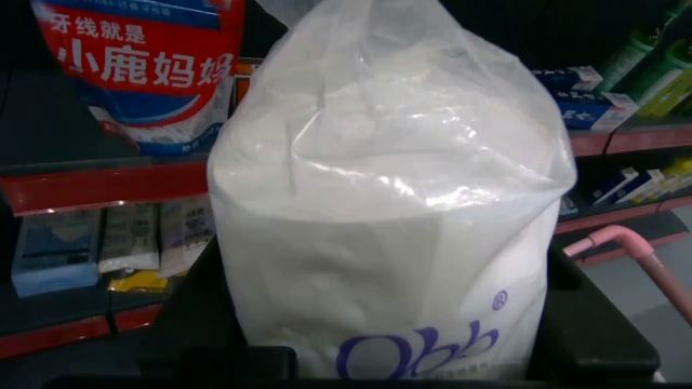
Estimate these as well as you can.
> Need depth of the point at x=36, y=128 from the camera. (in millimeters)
Its depth is about 358 millimeters.
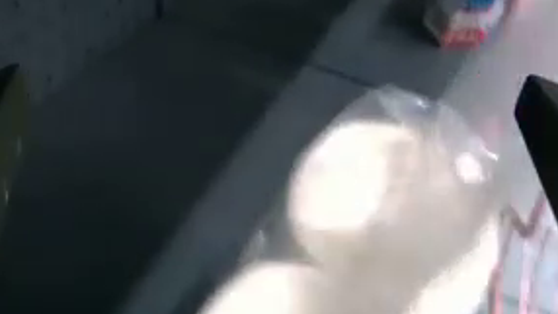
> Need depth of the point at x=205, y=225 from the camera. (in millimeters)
Its depth is about 404 millimeters.
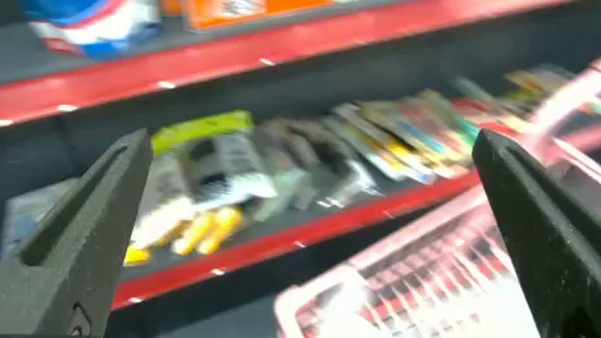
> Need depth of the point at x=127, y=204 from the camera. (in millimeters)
Its depth is about 109 millimeters.
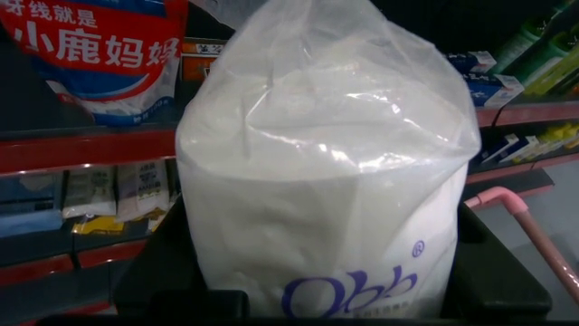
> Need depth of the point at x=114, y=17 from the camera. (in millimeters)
Its depth is about 262 millimeters.
